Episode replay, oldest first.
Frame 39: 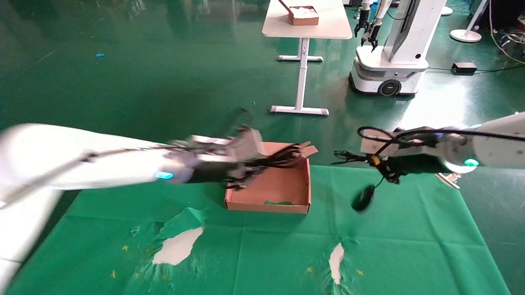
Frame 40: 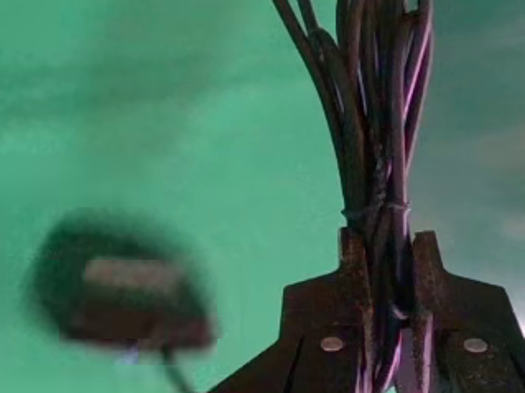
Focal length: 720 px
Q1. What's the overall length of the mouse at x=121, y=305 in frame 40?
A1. About 90 millimeters.

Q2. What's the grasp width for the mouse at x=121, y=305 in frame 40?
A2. 59 millimeters wide.

